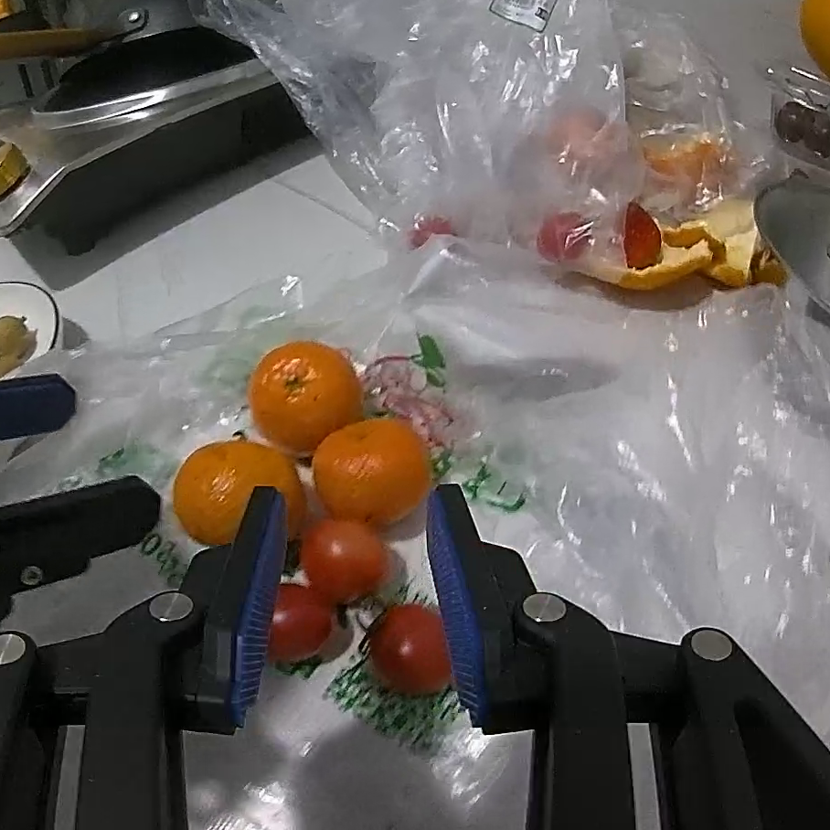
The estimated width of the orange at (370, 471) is 0.038 m.
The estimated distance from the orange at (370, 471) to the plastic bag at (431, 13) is 0.233 m.
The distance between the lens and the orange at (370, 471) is 0.178 m.
